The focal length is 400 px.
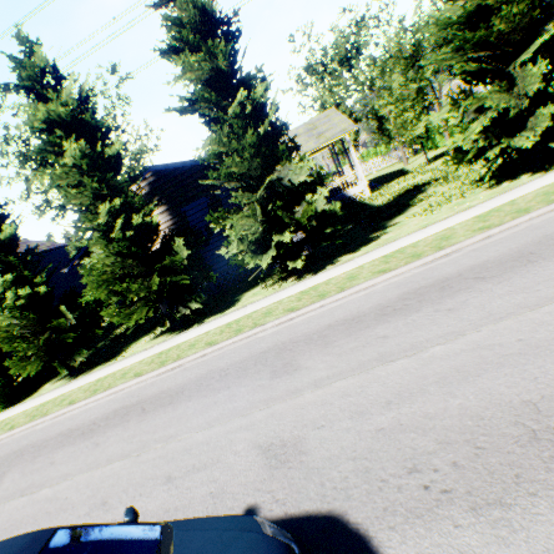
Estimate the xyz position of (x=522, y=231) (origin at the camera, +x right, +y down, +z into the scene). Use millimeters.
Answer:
(5558, -975, 10122)

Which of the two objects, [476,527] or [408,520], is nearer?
[476,527]

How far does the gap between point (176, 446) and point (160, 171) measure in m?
14.5

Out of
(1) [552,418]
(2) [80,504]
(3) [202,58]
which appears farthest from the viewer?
(3) [202,58]

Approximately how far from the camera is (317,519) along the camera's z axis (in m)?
4.17

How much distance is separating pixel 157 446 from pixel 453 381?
5274 millimetres

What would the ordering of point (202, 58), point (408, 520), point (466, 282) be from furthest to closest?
point (202, 58) → point (466, 282) → point (408, 520)

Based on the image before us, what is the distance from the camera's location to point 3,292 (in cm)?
1534

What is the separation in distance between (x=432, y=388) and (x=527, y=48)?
1315 centimetres

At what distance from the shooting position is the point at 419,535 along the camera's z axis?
11.8 ft

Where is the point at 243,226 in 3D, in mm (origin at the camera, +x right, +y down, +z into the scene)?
(-1231, -1723, 14243)

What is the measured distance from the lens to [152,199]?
1547 centimetres

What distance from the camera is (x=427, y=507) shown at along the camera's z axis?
3846 millimetres

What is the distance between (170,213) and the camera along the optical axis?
18945 mm

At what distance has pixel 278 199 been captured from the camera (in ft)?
50.7

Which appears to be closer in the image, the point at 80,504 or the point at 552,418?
the point at 552,418

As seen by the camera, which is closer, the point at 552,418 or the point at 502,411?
the point at 552,418

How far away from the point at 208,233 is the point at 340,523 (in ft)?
53.5

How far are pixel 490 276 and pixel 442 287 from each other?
2.89 feet

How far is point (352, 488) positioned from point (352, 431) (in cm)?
105

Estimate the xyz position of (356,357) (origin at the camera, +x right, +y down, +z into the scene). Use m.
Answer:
(1.42, 1.50, 7.43)

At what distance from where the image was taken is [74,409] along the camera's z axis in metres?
11.9

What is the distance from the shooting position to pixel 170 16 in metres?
13.8
